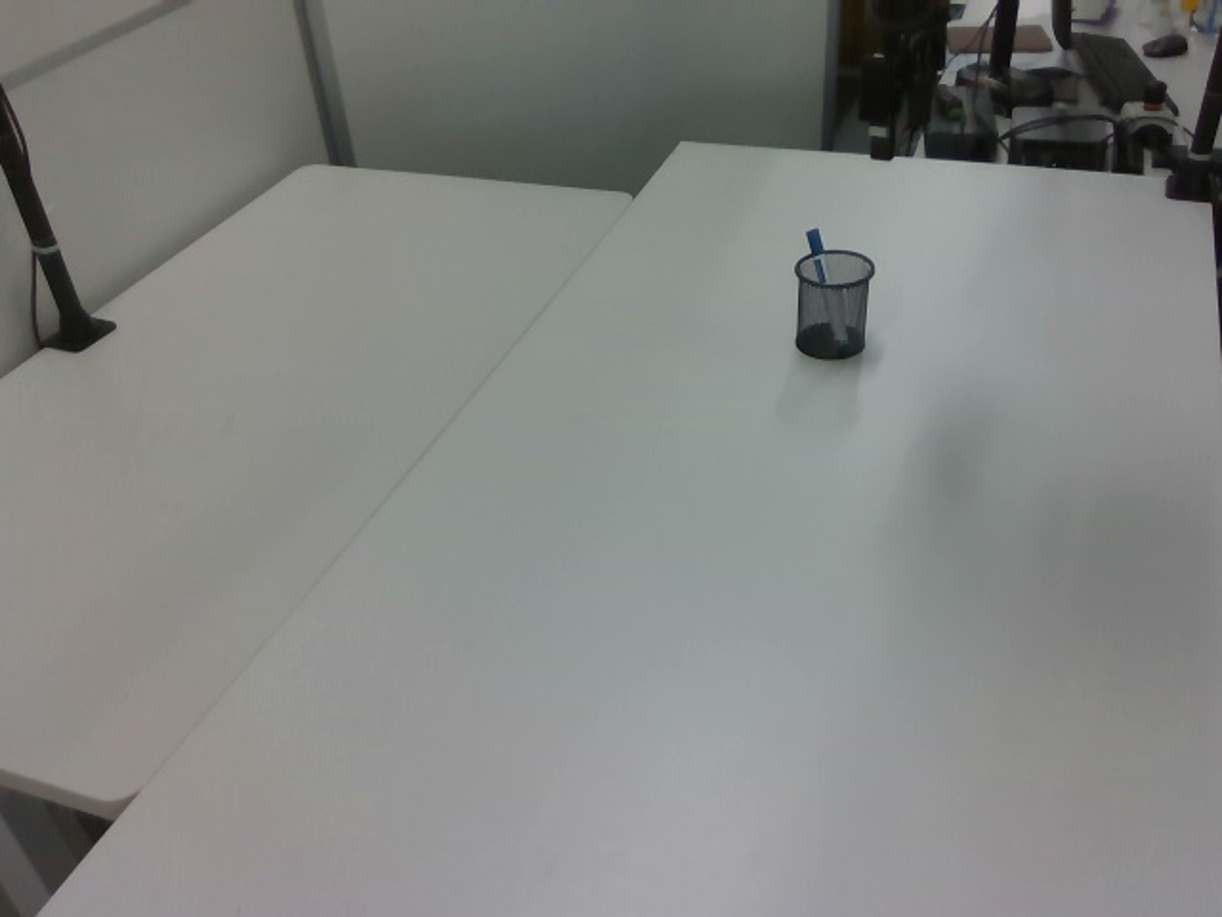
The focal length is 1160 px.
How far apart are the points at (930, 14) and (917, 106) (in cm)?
13.3
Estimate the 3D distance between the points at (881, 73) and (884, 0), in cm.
6.3
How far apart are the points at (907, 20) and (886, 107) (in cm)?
7.5
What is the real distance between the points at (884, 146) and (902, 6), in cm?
12.2
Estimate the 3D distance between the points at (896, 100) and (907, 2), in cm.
8.4
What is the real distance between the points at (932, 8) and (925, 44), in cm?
5.5
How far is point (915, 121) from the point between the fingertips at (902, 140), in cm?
4.3
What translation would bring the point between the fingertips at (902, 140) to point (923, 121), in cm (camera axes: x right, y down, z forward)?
2.7, -2.5, 2.3
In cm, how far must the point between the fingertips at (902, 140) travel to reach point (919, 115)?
4.4
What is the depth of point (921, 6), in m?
1.016
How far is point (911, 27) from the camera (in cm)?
102.8
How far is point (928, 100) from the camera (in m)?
1.137
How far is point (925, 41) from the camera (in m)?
1.075
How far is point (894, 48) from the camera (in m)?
1.043
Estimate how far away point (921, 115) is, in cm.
115.0
